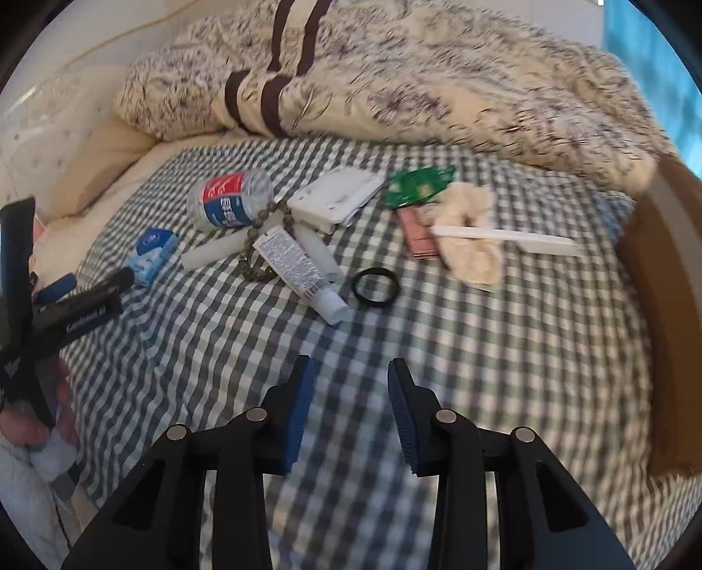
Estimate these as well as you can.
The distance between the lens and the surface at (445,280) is 0.212 m.
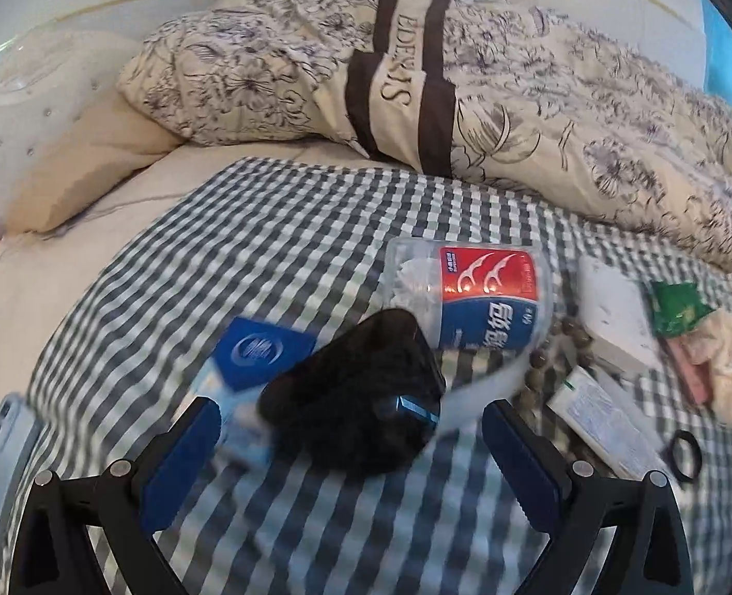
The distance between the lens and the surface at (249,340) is 0.159 m.
